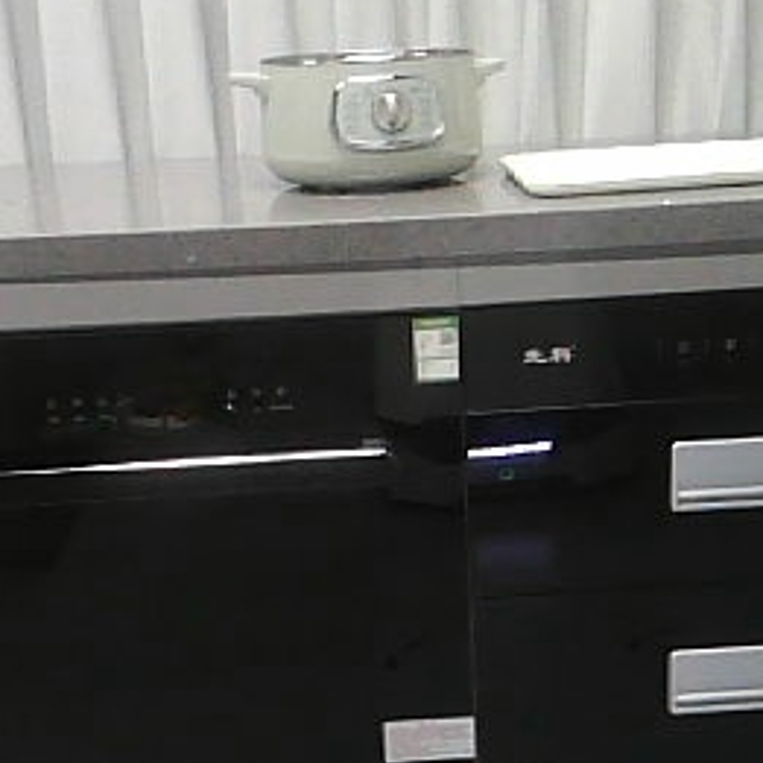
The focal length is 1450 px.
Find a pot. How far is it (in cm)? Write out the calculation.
Pixel: (355, 118)
Edge pixels: (263, 124), (476, 114)
Span in the image = √((476 − 263)² + (124 − 114)²) = 213 px
True span ≈ 22.7 cm
Distance from the camera = focal length × true span / span in the image = 1450 × 22.7 / 213 = 154.5 cm
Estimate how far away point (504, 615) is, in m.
1.527
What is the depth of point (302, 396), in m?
1.430
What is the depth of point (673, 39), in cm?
195.2
